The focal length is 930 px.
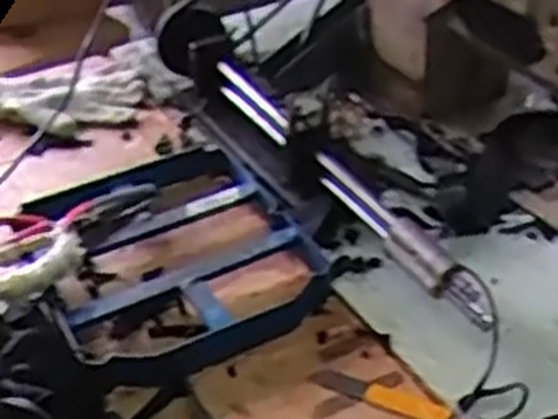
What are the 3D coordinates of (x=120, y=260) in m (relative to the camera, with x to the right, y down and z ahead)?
(-0.141, 0.046, 0.833)

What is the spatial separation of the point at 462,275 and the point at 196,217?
25.9 cm

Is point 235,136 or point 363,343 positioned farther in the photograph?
point 235,136

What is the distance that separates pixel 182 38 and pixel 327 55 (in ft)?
0.538

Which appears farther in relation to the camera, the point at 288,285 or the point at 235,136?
the point at 235,136

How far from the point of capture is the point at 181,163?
87.8cm

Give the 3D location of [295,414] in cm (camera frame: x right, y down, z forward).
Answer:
(1.2, 15.1, 68.3)

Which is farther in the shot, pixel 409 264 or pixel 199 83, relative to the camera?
pixel 199 83

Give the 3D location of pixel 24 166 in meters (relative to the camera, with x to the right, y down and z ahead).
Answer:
(-0.259, -0.044, 0.959)

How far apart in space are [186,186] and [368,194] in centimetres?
18.1

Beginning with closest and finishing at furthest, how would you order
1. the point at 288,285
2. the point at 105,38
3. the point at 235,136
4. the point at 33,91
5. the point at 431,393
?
1. the point at 431,393
2. the point at 288,285
3. the point at 235,136
4. the point at 33,91
5. the point at 105,38

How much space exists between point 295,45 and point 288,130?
0.868 ft

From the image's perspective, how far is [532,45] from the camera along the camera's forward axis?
780 millimetres

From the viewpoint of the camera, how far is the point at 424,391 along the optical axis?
2.268 feet

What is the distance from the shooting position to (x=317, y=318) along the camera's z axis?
0.758 m

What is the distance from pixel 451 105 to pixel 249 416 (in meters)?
0.416

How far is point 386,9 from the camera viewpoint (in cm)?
93.6

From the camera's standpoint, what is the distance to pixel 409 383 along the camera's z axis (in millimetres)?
697

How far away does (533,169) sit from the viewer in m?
0.869

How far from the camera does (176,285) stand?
76.1cm

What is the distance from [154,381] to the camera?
0.690 meters

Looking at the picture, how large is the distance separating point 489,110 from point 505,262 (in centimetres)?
18.2

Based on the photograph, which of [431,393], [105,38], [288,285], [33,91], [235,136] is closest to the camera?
[431,393]
